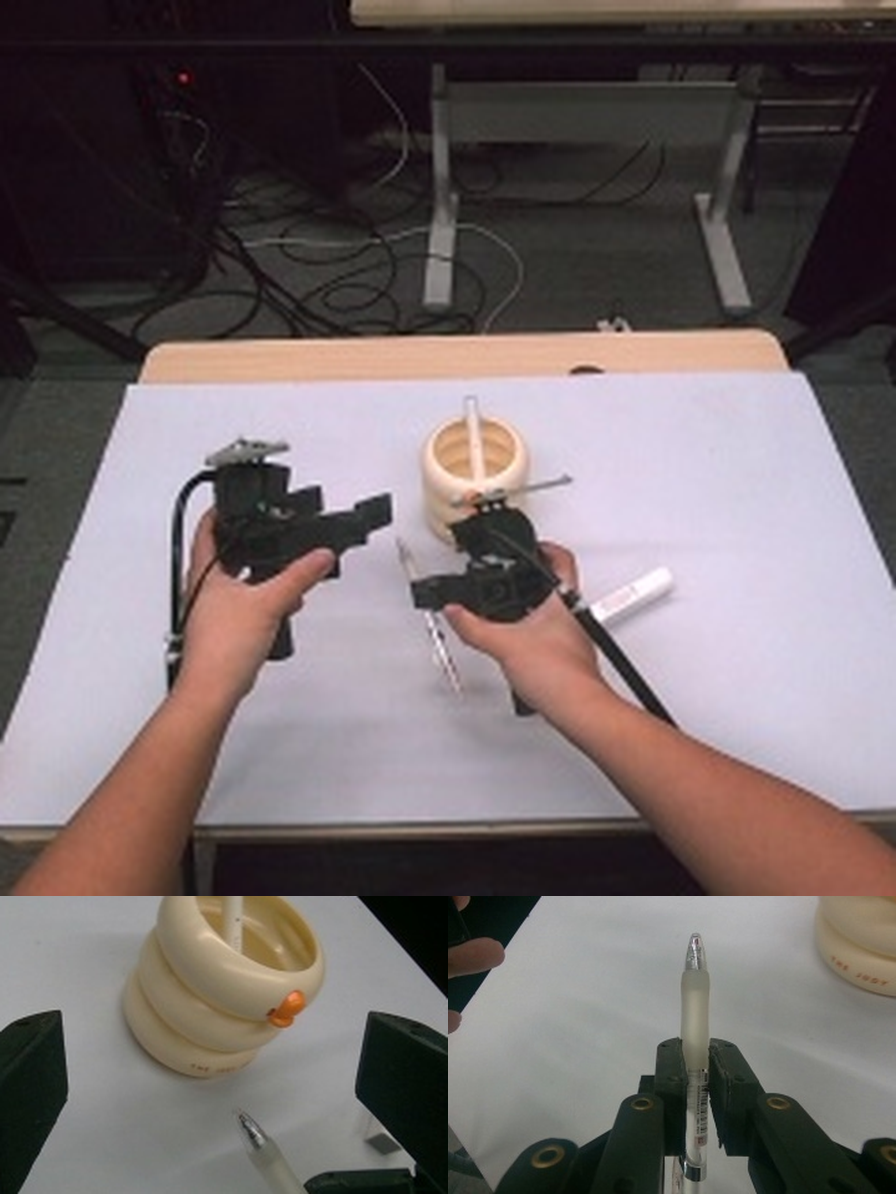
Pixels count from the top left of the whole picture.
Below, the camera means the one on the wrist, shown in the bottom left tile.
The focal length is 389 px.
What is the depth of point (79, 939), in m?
0.288
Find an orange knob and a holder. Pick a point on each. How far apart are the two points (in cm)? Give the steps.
Orange knob: pixel (288, 1007), depth ≈ 19.6 cm
Holder: pixel (224, 984), depth ≈ 18.9 cm
Difference across the image ≈ 3.5 cm
Depth difference = 19.6 - 18.9 = 0.7 cm
Straight-line distance = √(difference across the image² + depth difference²) = √(3.5² + 0.7²) = 3.6 cm
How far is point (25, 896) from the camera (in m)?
0.291
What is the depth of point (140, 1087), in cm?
23.7
